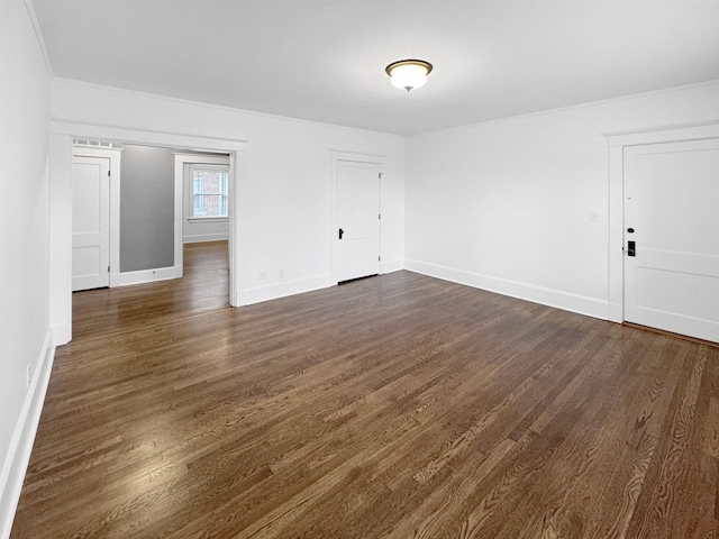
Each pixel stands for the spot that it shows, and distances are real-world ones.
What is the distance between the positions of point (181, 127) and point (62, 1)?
6.75 ft

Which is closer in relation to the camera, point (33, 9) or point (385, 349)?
point (33, 9)

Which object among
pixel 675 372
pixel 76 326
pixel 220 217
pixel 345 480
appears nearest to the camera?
pixel 345 480

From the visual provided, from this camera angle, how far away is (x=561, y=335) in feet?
12.8

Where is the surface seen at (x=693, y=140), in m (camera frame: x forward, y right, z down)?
(3.66, 3.38, -1.30)

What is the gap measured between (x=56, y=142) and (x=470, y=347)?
4490mm

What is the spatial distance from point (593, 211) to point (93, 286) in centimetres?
725

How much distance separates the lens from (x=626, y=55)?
2932mm

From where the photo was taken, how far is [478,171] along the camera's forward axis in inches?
224

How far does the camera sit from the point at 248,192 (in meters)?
4.92

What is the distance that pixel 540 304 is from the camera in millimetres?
5000

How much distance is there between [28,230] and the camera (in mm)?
2375

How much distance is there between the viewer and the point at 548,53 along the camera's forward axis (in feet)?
9.52

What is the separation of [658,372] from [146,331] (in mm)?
4979

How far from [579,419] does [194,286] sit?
220 inches

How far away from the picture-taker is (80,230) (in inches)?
218

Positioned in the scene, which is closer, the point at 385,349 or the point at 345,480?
the point at 345,480

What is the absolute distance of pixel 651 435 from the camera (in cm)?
225

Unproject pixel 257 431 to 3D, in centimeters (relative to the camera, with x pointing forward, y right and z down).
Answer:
(227, -64, 102)

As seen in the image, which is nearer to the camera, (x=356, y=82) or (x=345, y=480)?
(x=345, y=480)

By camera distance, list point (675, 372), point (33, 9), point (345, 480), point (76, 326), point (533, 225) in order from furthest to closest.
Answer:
1. point (533, 225)
2. point (76, 326)
3. point (675, 372)
4. point (33, 9)
5. point (345, 480)

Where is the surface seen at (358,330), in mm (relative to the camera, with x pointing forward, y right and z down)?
(4043, -6, 685)

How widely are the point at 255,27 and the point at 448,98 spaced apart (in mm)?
2454
